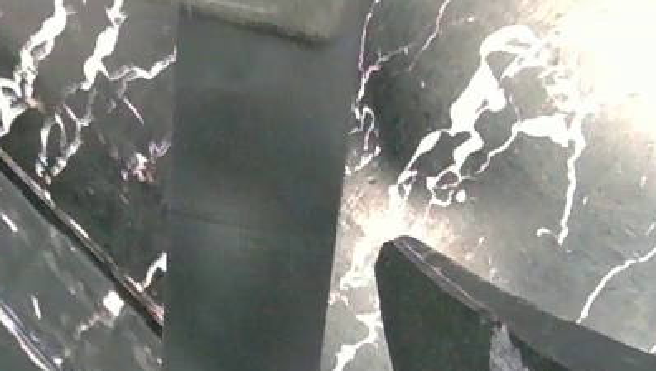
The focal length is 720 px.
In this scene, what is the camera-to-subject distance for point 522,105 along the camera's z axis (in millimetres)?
314

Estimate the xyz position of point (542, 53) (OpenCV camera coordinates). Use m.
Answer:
(0.086, -0.054, 0.310)

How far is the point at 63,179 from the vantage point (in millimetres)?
375

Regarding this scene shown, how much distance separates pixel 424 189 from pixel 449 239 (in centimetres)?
2.4

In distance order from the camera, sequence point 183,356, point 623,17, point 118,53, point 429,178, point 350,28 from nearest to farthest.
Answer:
point 350,28, point 183,356, point 623,17, point 429,178, point 118,53

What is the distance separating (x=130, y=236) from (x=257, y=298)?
0.23 m

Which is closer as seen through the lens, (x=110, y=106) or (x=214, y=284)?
(x=214, y=284)

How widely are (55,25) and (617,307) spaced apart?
0.30m

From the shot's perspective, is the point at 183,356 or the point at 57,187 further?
the point at 57,187

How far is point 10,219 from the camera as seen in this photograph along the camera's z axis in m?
0.39

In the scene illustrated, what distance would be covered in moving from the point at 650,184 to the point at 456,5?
105 millimetres

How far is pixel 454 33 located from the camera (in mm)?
317

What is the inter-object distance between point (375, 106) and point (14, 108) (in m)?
0.20

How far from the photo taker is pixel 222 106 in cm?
14.8

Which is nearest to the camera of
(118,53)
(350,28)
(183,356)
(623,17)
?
(350,28)

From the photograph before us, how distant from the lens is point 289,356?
167 millimetres

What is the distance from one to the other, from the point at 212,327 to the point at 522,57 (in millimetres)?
201

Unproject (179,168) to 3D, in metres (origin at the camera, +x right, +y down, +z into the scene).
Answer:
(-0.032, -0.004, 0.154)

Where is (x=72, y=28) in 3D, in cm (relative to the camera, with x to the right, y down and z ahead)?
(-13.6, -8.3, 36.3)

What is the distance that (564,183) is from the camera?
314 mm

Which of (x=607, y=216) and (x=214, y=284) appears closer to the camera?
(x=214, y=284)

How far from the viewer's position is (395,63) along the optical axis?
0.32m

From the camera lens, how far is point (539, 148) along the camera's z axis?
0.31 meters
